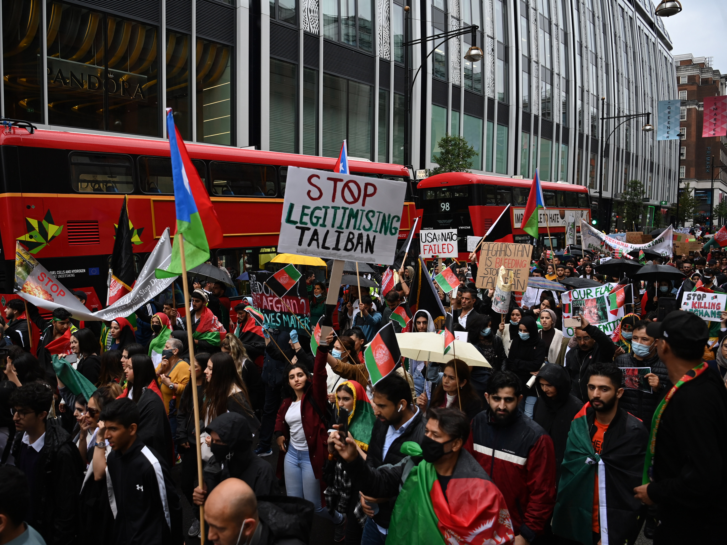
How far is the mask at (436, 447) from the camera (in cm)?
237.0
